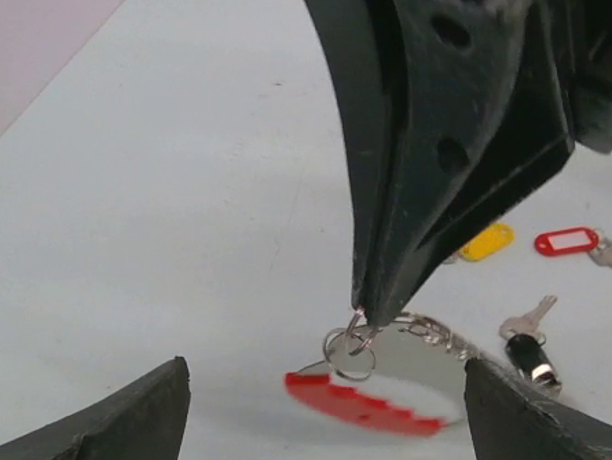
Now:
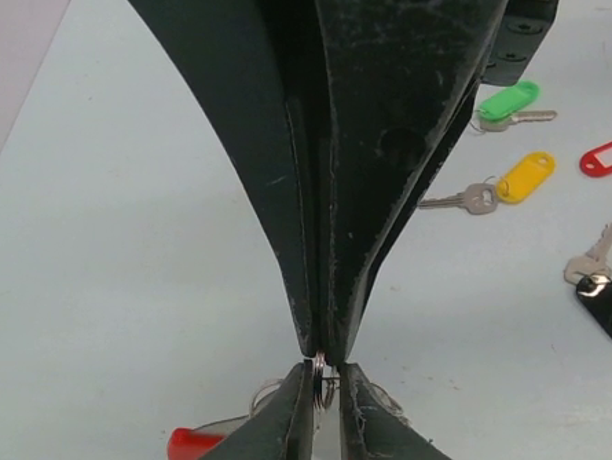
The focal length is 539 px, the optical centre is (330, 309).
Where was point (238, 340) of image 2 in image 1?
[200, 322]
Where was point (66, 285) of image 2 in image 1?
[53, 240]
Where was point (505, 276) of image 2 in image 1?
[450, 319]
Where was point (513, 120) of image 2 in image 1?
hidden
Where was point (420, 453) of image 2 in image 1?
on the gripper
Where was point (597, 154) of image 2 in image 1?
[550, 237]
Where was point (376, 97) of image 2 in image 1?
moved
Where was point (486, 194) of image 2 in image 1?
hidden
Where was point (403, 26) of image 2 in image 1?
moved
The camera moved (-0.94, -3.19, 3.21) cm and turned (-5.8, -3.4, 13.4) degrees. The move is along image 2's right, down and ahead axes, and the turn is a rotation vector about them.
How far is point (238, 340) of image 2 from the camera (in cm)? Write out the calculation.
Same point in image 1: (200, 322)
Lens distortion: small
Corrected for the turn = (200, 322) rotated by (5.8, 3.4, -13.4) degrees = (233, 294)
Disparity in y = 294 - 340 = -46 px
Pixels from centre = 294 - 309 = -15 px
Depth = (focal length * move down - pixels from centre * move ahead) / disparity = (539 * (-3.19) - (-15) * 3.21) / (-46) = (-1719.41 - (-48.15)) / (-46) = -1671.26 / (-46) = 36.3 cm
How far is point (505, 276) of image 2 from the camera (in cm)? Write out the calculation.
Same point in image 1: (450, 319)
Lens distortion: small
Corrected for the turn = (450, 319) rotated by (5.8, 3.4, -13.4) degrees = (477, 232)
Disparity in y = 232 - 276 = -44 px
Pixels from centre = 232 - 309 = -77 px
Depth = (focal length * move down - pixels from centre * move ahead) / disparity = (539 * (-3.19) - (-77) * 3.21) / (-44) = (-1719.41 - (-247.17)) / (-44) = -1472.24 / (-44) = 33.5 cm
